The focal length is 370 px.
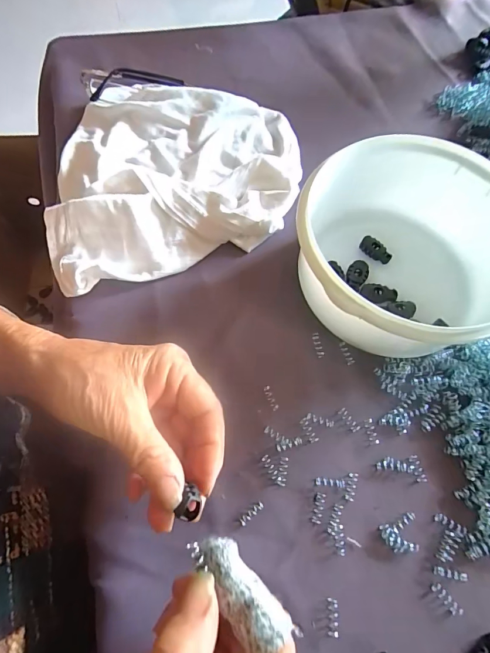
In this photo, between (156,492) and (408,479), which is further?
(408,479)

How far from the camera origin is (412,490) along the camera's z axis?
0.25m

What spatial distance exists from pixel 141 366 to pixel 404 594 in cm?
21.2

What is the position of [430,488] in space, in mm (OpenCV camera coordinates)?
(125, 109, 249)

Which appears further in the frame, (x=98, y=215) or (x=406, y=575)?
(x=98, y=215)

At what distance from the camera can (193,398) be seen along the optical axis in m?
0.21

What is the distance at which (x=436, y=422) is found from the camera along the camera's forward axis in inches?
10.45

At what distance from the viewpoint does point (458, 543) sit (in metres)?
0.23

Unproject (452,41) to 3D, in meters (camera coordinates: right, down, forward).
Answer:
(0.250, -0.344, 0.447)

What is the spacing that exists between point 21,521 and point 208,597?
17.2 centimetres

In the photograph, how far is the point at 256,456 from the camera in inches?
10.06

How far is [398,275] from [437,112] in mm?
218

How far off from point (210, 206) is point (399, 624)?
1.028 ft

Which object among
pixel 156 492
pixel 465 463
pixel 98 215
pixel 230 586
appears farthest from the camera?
pixel 98 215

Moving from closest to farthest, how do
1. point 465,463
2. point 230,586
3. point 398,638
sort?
point 230,586
point 398,638
point 465,463

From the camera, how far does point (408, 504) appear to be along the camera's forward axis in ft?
0.81

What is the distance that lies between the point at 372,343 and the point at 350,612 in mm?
169

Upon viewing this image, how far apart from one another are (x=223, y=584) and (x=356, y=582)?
11.6cm

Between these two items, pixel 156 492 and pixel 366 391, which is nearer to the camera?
pixel 156 492

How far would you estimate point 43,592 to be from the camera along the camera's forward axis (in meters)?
0.25

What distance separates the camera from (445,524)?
0.24 meters

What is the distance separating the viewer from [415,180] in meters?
0.30

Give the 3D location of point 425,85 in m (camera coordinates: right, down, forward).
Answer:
(0.198, -0.264, 0.407)
